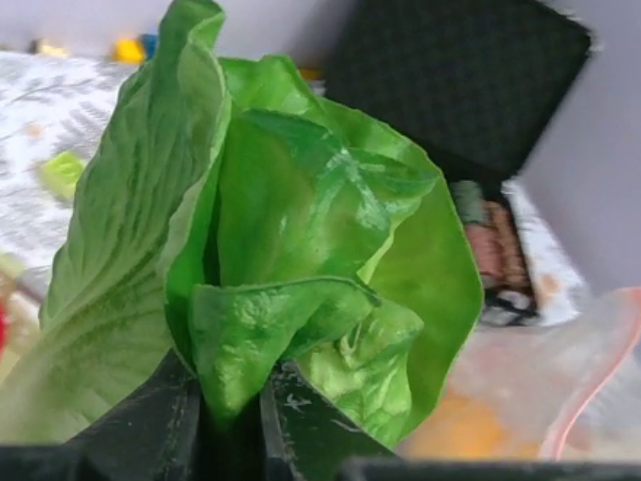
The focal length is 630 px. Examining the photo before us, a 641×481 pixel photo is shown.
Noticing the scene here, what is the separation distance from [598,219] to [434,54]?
1.140 feet

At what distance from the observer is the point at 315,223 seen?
11.1 centimetres

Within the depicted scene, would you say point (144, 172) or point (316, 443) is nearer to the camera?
point (316, 443)

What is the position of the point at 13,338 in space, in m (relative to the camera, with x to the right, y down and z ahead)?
(-0.221, 0.071, 0.424)

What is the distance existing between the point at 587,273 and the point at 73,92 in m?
0.73

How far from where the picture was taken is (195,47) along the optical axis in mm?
122

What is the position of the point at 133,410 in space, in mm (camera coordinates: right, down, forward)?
(-28, 25, 89)

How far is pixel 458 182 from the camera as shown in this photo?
81.1 cm

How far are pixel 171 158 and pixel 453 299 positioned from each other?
0.306 ft

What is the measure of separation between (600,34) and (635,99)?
10.3 centimetres

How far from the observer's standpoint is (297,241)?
110mm

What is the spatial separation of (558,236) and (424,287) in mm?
849

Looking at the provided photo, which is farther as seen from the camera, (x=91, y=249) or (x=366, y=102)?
(x=366, y=102)

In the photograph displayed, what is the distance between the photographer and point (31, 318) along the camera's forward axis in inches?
16.12

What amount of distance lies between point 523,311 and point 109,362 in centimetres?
66.1

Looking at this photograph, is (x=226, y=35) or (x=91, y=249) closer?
(x=91, y=249)

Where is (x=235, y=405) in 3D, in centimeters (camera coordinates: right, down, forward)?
(-1.3, 2.6, 9.6)

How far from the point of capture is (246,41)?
2.556 ft

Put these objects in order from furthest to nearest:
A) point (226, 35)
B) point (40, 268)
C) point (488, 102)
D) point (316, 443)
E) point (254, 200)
point (488, 102), point (226, 35), point (40, 268), point (254, 200), point (316, 443)

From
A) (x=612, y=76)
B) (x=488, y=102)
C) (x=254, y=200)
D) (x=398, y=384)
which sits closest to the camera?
(x=254, y=200)

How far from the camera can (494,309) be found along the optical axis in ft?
2.29

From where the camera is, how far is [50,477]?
0.03 meters

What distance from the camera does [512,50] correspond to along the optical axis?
30.95 inches
